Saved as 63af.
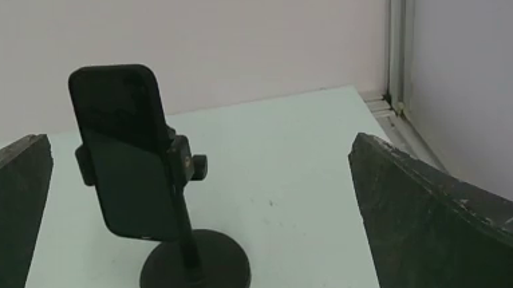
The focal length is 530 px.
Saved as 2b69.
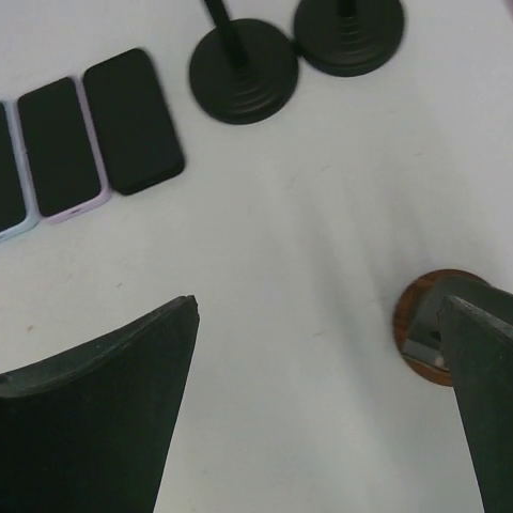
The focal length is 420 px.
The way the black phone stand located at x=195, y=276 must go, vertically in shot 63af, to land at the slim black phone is up.
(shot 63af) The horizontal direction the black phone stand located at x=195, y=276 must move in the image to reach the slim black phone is left.
